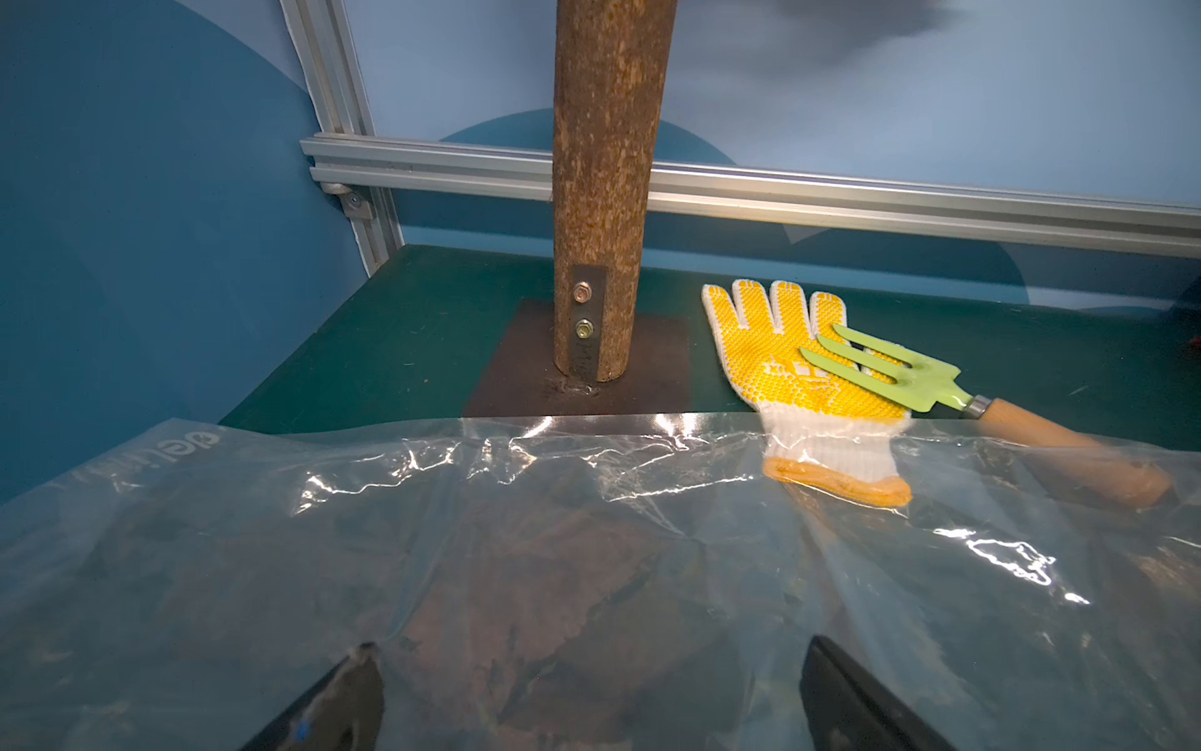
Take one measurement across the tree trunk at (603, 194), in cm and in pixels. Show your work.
Physical span ≈ 4.9 cm
Endpoints: (552, 192), (648, 196)
Span in pixels = √((648 - 552)² + (196 - 192)²) = 96 px
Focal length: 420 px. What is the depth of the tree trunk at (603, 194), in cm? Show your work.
Depth = focal length · physical span / span in pixels = 420 · 4.9 / 96 = 21.4 cm
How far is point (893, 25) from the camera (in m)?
0.311
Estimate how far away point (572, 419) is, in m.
0.239
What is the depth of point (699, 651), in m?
0.157
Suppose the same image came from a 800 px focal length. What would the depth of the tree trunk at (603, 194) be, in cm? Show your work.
Depth = focal length · physical span / span in pixels = 800 · 4.9 / 96 = 40.8 cm
